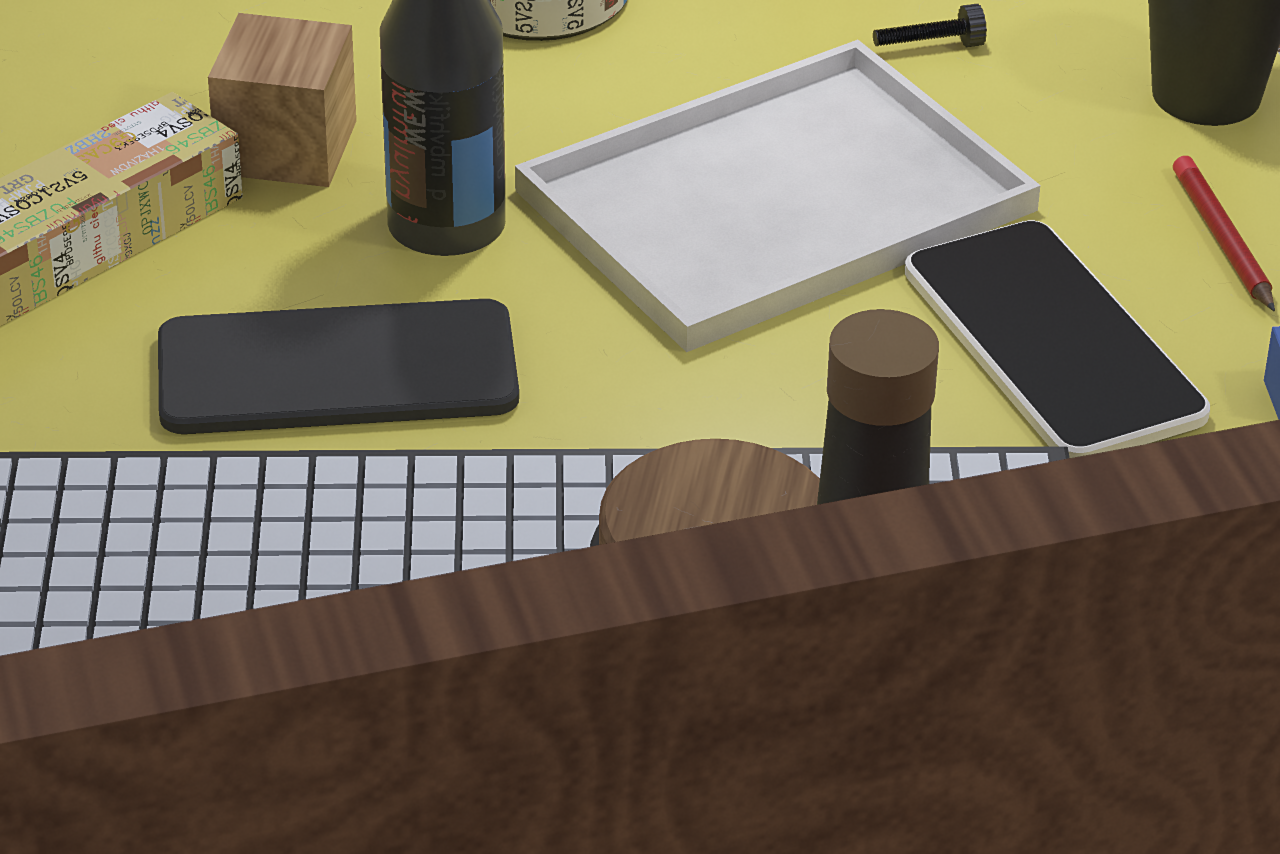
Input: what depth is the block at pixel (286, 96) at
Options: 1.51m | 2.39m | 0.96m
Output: 1.51m
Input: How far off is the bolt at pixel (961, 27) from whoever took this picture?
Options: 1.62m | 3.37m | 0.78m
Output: 1.62m
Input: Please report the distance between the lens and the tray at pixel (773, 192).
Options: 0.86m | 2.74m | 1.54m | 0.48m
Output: 1.54m
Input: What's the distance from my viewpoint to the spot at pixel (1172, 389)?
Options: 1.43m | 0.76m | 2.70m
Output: 1.43m
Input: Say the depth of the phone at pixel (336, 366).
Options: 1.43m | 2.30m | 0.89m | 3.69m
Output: 1.43m
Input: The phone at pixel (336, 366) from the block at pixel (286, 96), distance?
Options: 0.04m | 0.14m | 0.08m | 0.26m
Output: 0.14m
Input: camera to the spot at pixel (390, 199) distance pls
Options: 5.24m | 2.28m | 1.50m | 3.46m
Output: 1.50m
